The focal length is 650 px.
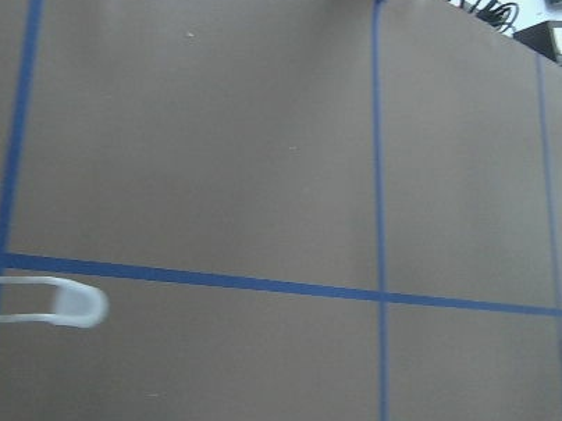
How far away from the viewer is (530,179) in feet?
3.14

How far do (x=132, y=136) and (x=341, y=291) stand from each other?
0.27m

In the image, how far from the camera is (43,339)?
43.9 cm

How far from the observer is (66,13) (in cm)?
48.2

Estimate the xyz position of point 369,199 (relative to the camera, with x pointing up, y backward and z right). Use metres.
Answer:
(0.012, -0.701, 0.094)

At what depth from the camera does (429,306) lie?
744mm

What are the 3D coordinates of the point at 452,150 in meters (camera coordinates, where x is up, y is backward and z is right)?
(0.076, -0.826, 0.215)

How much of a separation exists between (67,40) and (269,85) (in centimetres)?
20.9

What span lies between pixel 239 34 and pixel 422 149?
0.29 m

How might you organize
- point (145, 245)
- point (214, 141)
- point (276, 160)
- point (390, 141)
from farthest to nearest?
point (390, 141)
point (276, 160)
point (214, 141)
point (145, 245)

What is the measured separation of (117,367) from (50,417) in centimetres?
5.8

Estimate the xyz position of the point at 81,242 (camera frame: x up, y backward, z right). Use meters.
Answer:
(-0.024, -0.468, -0.147)

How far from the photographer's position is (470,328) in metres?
0.79

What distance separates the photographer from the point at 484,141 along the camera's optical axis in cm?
88.3

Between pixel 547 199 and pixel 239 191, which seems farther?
pixel 547 199

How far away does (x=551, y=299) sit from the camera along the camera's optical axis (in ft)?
3.10

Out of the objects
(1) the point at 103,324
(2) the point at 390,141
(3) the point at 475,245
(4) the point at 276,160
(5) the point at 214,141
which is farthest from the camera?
(3) the point at 475,245

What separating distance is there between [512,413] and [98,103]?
0.64 meters

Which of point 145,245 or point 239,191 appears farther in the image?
point 239,191

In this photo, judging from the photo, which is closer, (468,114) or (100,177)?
(100,177)

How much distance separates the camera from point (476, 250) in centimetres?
83.0

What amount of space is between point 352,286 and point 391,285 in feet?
0.20

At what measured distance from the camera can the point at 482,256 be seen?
0.84 m
